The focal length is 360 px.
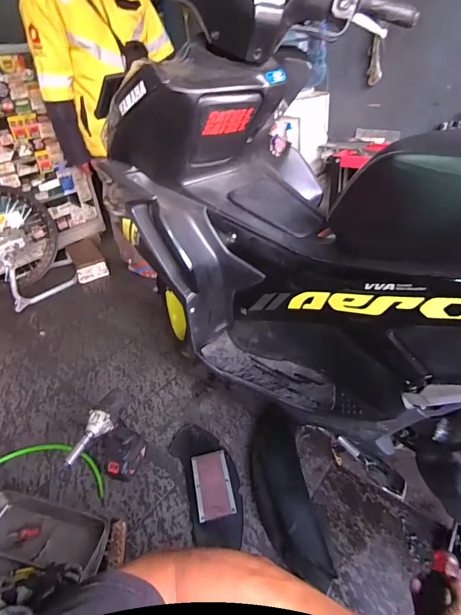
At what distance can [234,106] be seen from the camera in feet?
2.08

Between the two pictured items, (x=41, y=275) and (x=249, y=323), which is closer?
(x=249, y=323)

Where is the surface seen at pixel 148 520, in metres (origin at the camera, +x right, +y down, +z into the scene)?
(-0.198, 0.512, 0.856)

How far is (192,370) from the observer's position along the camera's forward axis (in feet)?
4.08

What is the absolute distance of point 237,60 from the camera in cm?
64.4

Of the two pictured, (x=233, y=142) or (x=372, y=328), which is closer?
(x=372, y=328)

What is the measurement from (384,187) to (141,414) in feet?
3.00

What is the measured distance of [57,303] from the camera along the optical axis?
1637mm

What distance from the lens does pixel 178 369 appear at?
1.25m

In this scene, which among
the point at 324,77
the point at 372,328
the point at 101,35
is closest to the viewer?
the point at 372,328

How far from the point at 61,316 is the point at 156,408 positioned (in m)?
0.73

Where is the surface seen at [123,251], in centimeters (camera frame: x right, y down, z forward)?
(-54.5, -28.4, 180.8)

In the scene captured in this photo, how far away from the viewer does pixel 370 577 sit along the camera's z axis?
734mm

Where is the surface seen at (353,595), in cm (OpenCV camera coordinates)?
(24.7, 57.8, 71.4)

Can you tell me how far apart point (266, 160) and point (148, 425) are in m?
0.83

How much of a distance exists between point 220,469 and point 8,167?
66.27 inches

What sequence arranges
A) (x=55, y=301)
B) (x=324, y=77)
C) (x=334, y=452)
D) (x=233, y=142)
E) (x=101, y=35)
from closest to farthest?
1. (x=233, y=142)
2. (x=334, y=452)
3. (x=101, y=35)
4. (x=324, y=77)
5. (x=55, y=301)

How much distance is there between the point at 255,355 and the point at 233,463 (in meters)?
0.29

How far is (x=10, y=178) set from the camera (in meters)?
1.71

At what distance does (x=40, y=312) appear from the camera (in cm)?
158.4

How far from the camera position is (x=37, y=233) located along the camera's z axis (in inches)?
74.32

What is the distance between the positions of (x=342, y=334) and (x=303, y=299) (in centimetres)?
9.9

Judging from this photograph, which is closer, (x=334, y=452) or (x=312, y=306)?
(x=312, y=306)
